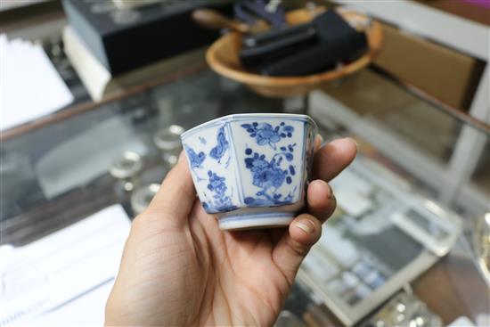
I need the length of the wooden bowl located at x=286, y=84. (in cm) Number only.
25
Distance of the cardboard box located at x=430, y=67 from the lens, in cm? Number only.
110
